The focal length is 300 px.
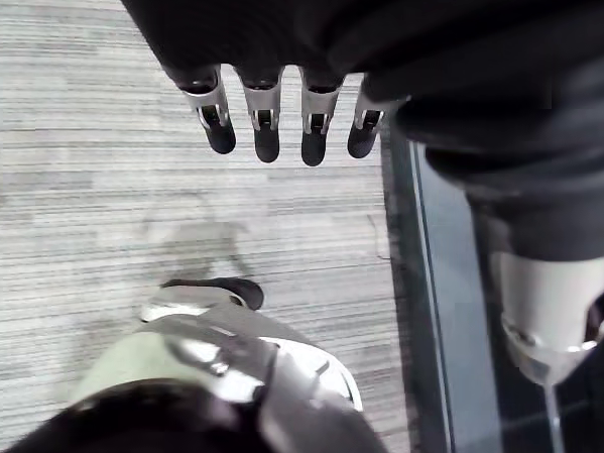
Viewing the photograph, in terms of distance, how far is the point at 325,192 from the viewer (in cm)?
66.5

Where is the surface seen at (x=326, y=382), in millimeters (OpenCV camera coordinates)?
(14, 86, 169)

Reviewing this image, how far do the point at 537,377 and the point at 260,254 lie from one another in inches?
21.16

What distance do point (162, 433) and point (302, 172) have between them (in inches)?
22.90

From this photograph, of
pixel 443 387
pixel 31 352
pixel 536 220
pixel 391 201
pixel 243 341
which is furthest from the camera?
pixel 391 201

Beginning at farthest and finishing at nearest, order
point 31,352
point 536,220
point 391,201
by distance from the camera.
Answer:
1. point 391,201
2. point 31,352
3. point 536,220

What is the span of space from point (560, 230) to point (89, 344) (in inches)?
25.62

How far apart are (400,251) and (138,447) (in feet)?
2.13

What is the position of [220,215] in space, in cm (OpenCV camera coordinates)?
(-15.9, -2.2, 60.0)

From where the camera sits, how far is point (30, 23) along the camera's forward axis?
0.57 meters

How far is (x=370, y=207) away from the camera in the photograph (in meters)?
0.69

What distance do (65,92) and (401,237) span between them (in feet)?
2.37

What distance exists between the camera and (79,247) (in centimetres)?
53.6

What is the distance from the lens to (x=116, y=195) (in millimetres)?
559

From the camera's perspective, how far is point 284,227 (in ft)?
2.07

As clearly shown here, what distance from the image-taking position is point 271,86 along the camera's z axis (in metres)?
0.12

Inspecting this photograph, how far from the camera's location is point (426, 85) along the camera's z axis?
63mm

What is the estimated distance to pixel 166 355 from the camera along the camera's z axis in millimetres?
143

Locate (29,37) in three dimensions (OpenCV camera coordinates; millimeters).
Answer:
(-501, -347, 565)

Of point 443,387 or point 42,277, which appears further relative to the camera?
point 443,387

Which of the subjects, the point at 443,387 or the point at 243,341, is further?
the point at 443,387

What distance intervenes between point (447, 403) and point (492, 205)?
64.2 cm

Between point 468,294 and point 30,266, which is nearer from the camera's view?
point 30,266
